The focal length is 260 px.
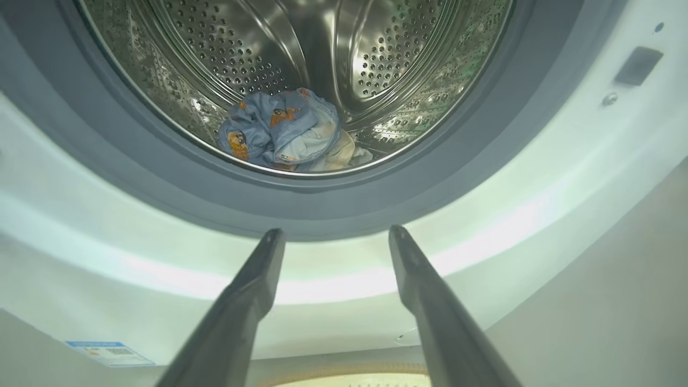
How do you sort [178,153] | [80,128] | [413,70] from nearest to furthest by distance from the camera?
[80,128] → [178,153] → [413,70]

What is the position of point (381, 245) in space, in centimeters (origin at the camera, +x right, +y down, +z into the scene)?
(3.8, 5.5, 24.6)

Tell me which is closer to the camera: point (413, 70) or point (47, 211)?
point (47, 211)

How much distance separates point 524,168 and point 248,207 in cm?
21.8

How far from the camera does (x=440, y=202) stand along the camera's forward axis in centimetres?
21.3

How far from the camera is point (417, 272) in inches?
3.07

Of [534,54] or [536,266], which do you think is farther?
[536,266]

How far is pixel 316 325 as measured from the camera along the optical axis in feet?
1.026

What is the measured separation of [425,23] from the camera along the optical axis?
0.449 metres

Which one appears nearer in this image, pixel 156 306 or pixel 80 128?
pixel 80 128

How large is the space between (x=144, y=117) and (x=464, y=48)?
1.444 ft

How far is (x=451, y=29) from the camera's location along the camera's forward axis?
0.437 meters

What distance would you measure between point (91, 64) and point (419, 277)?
0.226m

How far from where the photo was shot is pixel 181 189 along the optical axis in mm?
186

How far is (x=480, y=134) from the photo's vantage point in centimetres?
19.2

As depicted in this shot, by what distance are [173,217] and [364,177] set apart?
0.166 metres

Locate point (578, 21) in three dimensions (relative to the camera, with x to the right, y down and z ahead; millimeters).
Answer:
(123, -85, 128)

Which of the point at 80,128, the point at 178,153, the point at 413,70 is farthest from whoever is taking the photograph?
the point at 413,70

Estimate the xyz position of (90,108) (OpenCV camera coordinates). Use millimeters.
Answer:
(-149, -46, 150)

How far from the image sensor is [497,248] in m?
0.238

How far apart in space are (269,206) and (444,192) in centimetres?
14.1

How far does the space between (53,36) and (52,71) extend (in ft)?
0.072

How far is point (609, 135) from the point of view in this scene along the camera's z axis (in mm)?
180
